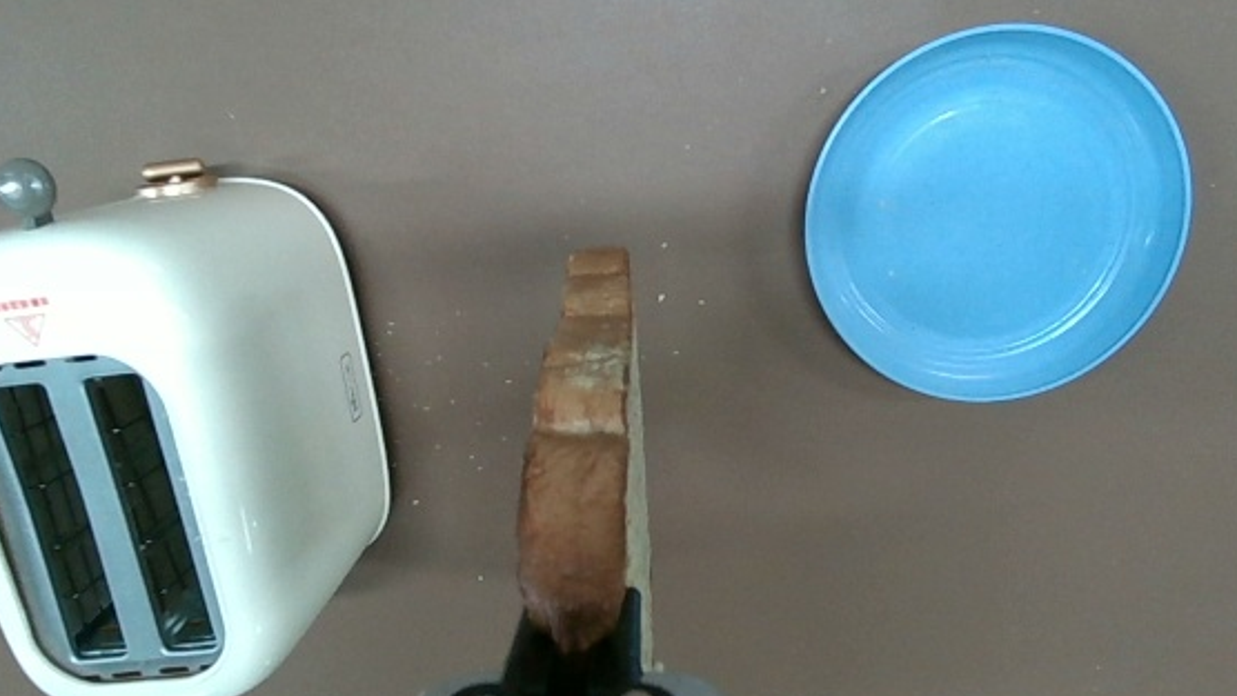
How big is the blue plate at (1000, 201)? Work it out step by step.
Actual size ~ 19.8 cm
Opposite edges: (806, 212), (1189, 212)
Size in pixels = 1189 - 806 = 383 px
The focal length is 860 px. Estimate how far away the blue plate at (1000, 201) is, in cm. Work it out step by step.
Depth = focal length * actual size / size in pixels = 860 * 19.8 / 383 = 44.5 cm
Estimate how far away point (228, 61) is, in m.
0.47
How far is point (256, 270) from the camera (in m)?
0.40
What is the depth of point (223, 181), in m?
0.47
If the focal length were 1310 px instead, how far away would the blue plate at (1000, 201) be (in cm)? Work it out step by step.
Depth = focal length * actual size / size in pixels = 1310 * 19.8 / 383 = 67.7 cm
